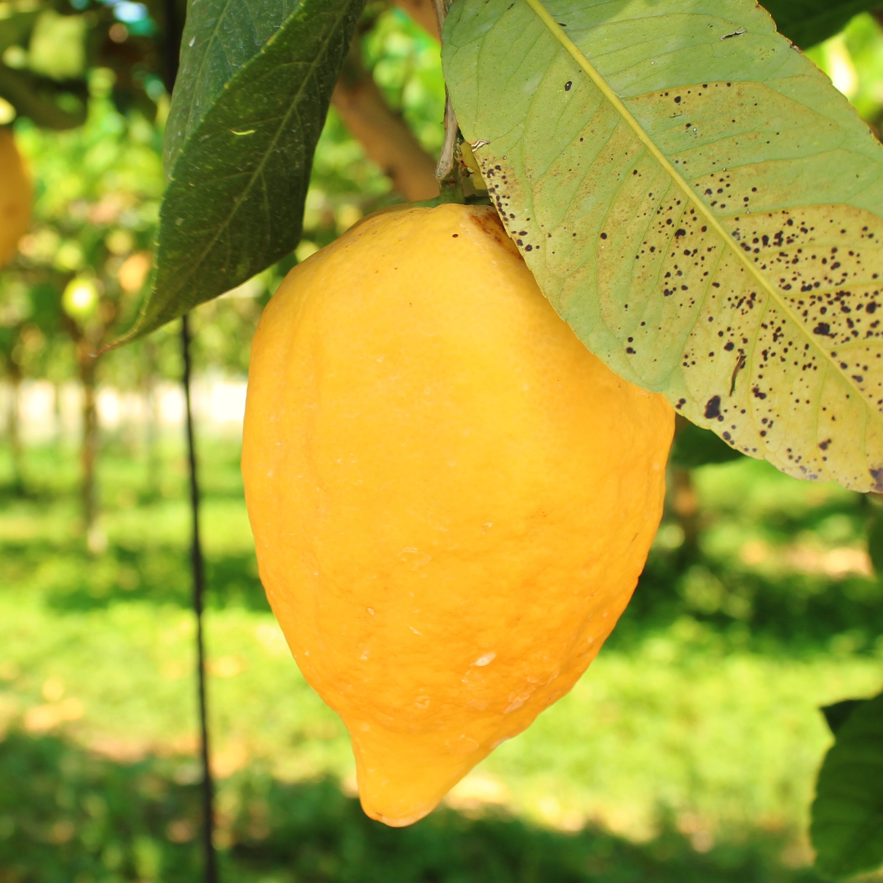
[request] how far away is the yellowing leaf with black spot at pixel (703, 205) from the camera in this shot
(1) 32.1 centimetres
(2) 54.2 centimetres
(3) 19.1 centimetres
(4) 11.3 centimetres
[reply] (1) 32.1 centimetres
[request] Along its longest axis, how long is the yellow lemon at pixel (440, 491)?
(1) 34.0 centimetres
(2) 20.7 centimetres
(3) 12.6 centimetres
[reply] (3) 12.6 centimetres
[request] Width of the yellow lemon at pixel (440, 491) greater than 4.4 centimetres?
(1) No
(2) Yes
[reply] (2) Yes
